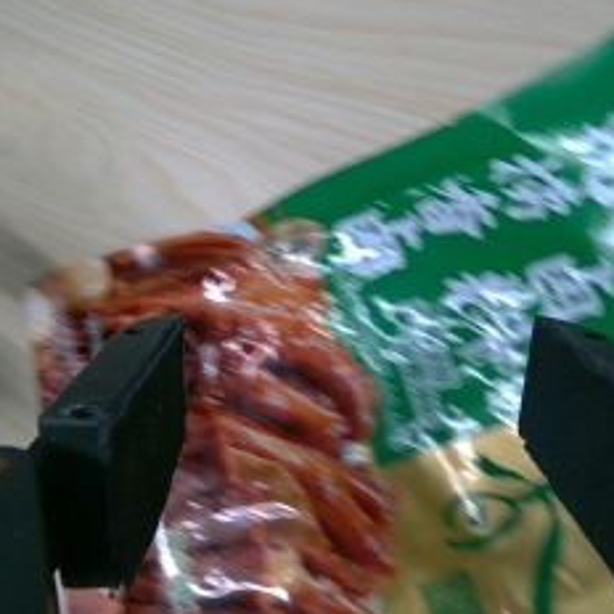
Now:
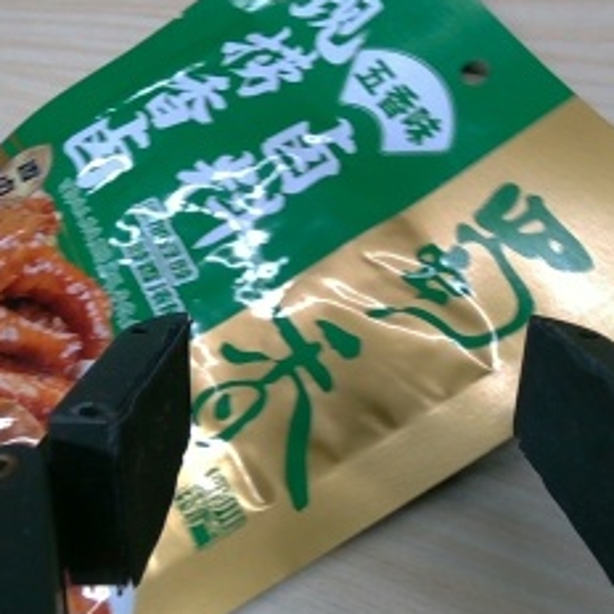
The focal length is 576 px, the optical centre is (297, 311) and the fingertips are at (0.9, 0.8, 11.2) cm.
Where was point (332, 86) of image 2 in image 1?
[599, 226]
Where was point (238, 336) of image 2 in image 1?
[496, 451]
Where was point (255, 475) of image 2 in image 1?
[503, 588]
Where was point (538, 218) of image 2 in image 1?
out of view
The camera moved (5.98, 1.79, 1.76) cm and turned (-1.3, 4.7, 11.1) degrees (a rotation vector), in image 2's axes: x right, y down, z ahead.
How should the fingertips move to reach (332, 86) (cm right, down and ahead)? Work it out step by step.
Match in image 1: (599, 226)
Lens distortion: small
Corrected for the turn = (599, 226) rotated by (1.3, -4.7, -11.1) degrees = (520, 166)
Disparity in x = 520 - 332 = 188 px
Pixels from centre = 520 - 297 = 223 px
Depth = (focal length * move right - pixels from centre * move ahead) / disparity = (576 * 5.98 - 223 * 1.76) / 188 = (3444.48 - 392.48) / 188 = 3052 / 188 = 16.2 cm
Right of the camera = (x - centre x) * depth / focal length = (332 - 297) * 16.2 / 576 = 1.0 cm
Down from the camera = (y - centre y) * depth / focal length = (86 - 311) * 16.2 / 576 = -6.3 cm
Offset = (right, down, depth) - fingertips = (1.0, -6.3, 16.2) - (0.9, 0.8, 11.2) = (0.1, -7.1, 5.0) cm
Would the fingertips close on that exact spot? no
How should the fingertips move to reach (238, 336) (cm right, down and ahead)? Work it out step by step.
Match in image 1: (496, 451)
Lens distortion: small
Corrected for the turn = (496, 451) rotated by (1.3, -4.7, -11.1) degrees = (465, 399)
Disparity in x = 465 - 238 = 227 px
Pixels from centre = 465 - 297 = 168 px
Depth = (focal length * move right - pixels from centre * move ahead) / disparity = (576 * 5.98 - 168 * 1.76) / 227 = (3444.48 - 295.68) / 227 = 3148.8 / 227 = 13.9 cm
Right of the camera = (x - centre x) * depth / focal length = (238 - 297) * 13.9 / 576 = -1.4 cm
Down from the camera = (y - centre y) * depth / focal length = (336 - 311) * 13.9 / 576 = 0.6 cm
Offset = (right, down, depth) - fingertips = (-1.4, 0.6, 13.9) - (0.9, 0.8, 11.2) = (-2.3, -0.2, 2.7) cm
Would the fingertips close on that exact spot? no
